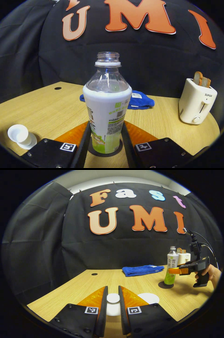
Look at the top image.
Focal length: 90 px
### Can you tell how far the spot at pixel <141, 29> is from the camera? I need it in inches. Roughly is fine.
I'd say 15 in.

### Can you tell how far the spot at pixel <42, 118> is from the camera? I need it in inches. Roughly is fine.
I'd say 10 in.

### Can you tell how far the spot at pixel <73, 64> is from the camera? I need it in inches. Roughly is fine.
I'd say 25 in.

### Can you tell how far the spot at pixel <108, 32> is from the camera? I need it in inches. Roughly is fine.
I'd say 18 in.

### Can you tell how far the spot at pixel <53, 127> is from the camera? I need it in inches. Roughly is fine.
I'd say 9 in.

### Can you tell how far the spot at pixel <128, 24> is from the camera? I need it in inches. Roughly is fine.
I'd say 16 in.

